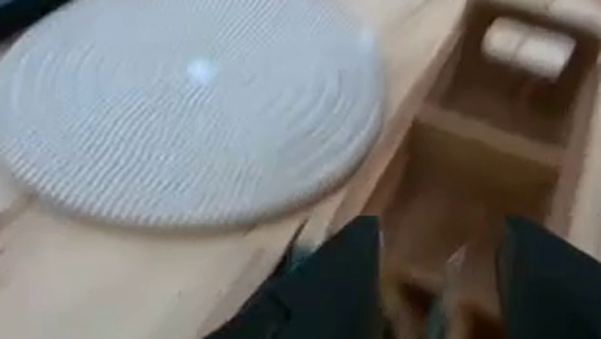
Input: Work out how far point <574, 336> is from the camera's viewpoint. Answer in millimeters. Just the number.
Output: 70
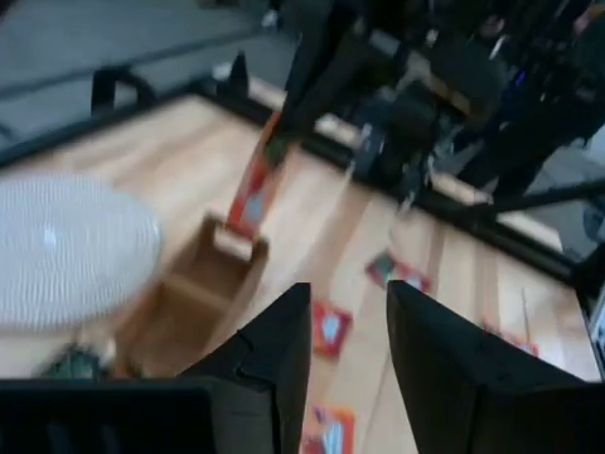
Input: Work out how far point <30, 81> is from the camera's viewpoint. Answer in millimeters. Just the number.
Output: 1989
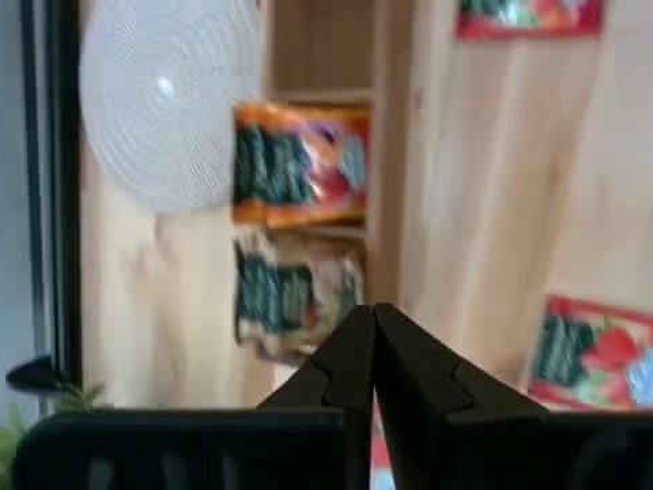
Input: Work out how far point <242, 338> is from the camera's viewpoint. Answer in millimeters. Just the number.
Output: 268
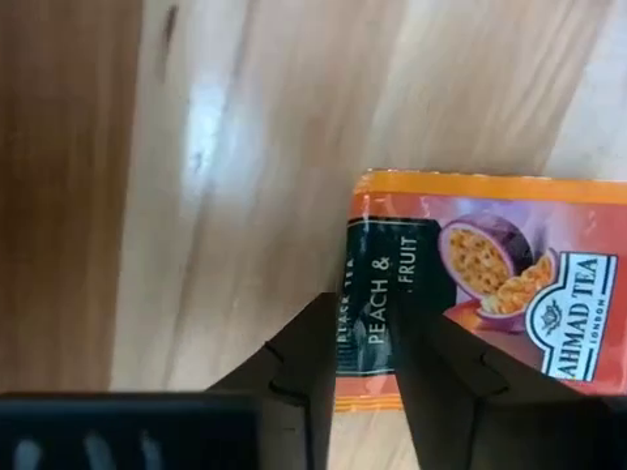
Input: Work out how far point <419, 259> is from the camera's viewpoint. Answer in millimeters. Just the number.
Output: 94
